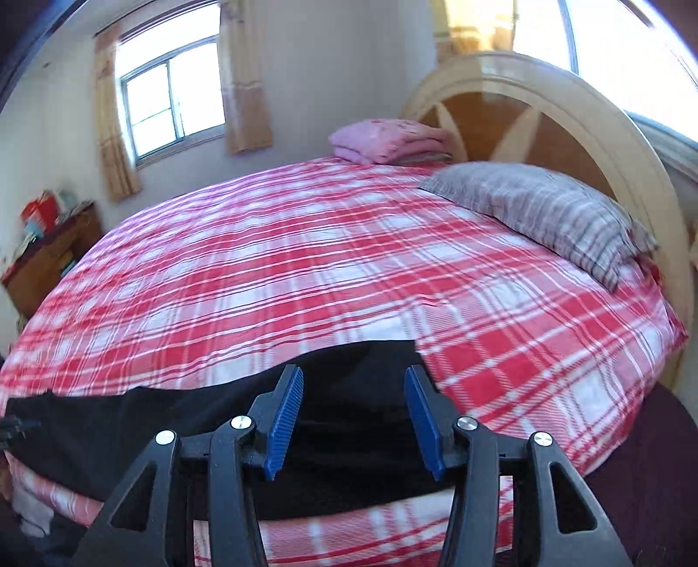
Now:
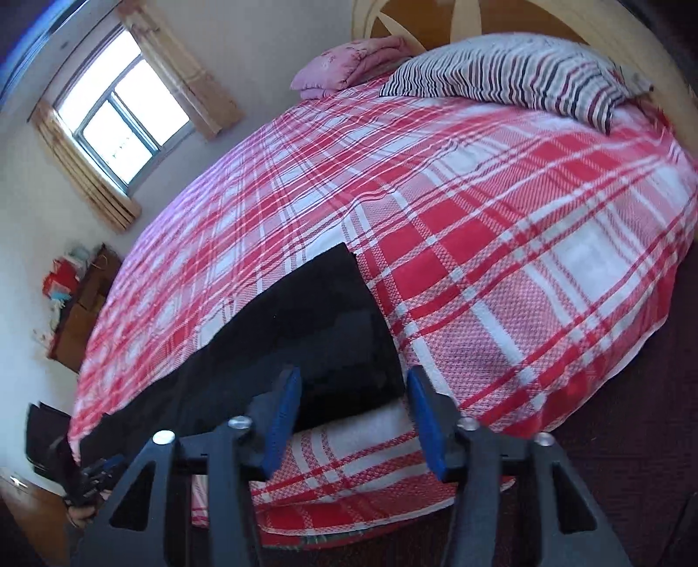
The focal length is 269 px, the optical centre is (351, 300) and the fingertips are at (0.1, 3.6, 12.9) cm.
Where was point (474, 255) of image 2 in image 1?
[524, 383]
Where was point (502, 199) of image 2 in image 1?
[542, 342]
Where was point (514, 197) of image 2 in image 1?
[550, 343]
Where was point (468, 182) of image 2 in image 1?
[514, 318]
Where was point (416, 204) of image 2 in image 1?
[473, 326]
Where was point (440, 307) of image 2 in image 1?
[498, 417]
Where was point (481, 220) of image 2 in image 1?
[527, 357]
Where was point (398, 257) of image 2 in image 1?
[463, 369]
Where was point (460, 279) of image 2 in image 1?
[513, 399]
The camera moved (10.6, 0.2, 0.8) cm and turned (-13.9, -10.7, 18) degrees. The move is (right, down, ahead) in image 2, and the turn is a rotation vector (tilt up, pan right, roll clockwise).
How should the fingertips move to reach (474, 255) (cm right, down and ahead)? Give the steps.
Same point in image 1: (524, 383)
Lens distortion: too large to triangulate
Depth by eye ≈ 14.6 cm
Right of the camera ≈ 7.3 cm
Down from the camera ≈ -2.7 cm
From the fingertips = (right, down, depth) - fingertips = (7.3, -2.7, 14.6) - (0.1, 3.6, 12.9) = (7.2, -6.3, 1.7) cm
Is that point where the fingertips would close? no
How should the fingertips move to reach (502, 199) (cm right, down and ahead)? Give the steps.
Same point in image 1: (542, 342)
Lens distortion: too large to triangulate
Depth by eye ≈ 15.9 cm
Right of the camera ≈ 10.7 cm
Down from the camera ≈ -7.2 cm
From the fingertips = (right, down, depth) - fingertips = (10.7, -7.2, 15.9) - (0.1, 3.6, 12.9) = (10.6, -10.8, 3.0) cm
Is that point where the fingertips would close? no
